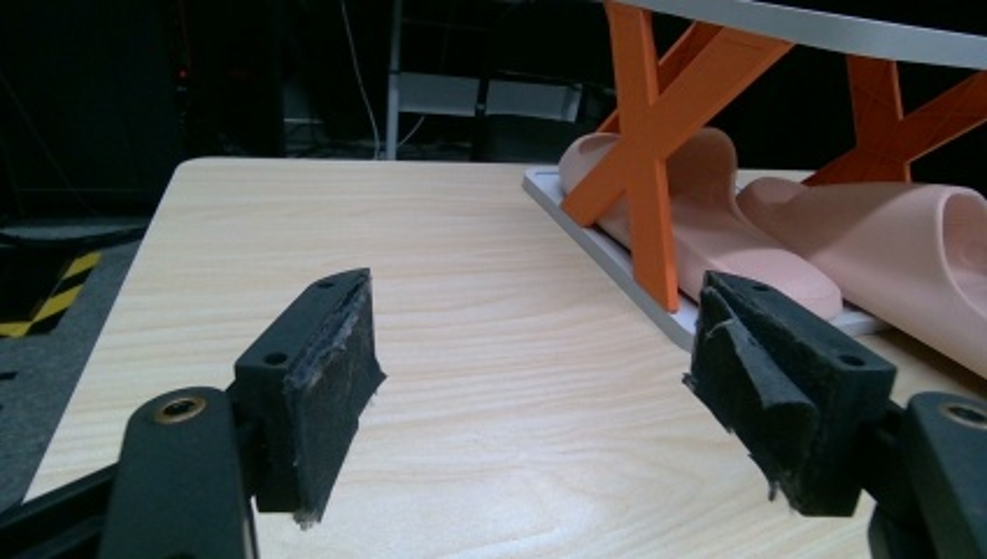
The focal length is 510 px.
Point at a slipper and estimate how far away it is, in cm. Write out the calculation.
Pixel: (892, 236)
Opposite edges: (853, 301), (917, 187)
Span in the image = sqrt((917 - 853)^2 + (301 - 187)^2) = 131 px
Physical span ≈ 7.8 cm
Depth = focal length * physical span / span in the image = 510 * 7.8 / 131 = 30.4 cm
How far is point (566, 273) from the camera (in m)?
0.343
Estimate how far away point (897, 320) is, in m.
0.310
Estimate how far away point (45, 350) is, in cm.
104.7
